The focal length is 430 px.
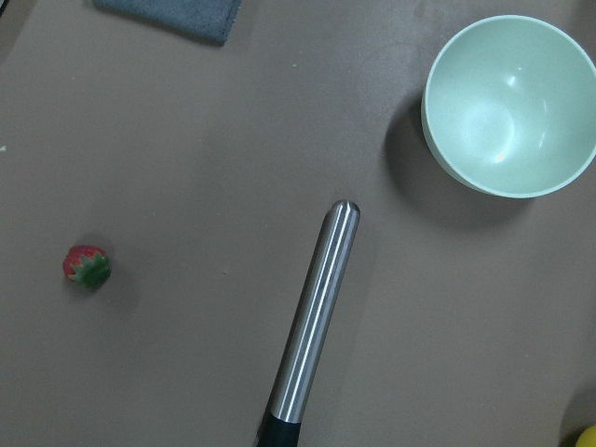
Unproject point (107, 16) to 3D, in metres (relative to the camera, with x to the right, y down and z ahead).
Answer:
(-0.159, -0.171, 0.357)

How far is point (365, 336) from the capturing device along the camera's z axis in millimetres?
346

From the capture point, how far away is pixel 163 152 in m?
0.351

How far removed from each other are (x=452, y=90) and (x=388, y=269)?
5.97 inches

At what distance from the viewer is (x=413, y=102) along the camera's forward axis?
362mm

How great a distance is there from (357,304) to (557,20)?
303 millimetres

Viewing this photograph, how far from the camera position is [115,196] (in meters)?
0.346

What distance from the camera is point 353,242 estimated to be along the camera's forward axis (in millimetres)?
351

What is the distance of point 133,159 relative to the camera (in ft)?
1.145

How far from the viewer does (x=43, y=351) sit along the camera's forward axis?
336 mm

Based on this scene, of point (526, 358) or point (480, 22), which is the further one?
point (526, 358)

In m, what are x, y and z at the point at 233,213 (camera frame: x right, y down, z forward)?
(-0.053, -0.007, 0.349)

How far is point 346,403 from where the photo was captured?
342 millimetres

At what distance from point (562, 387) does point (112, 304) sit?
36.9 centimetres

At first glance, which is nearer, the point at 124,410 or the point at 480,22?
the point at 480,22

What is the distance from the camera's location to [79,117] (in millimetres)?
350

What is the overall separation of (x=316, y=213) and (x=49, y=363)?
0.787ft

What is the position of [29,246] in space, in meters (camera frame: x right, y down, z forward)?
(-0.214, 0.019, 0.341)

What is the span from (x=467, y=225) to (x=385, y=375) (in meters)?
0.140

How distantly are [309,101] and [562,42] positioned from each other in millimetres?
192
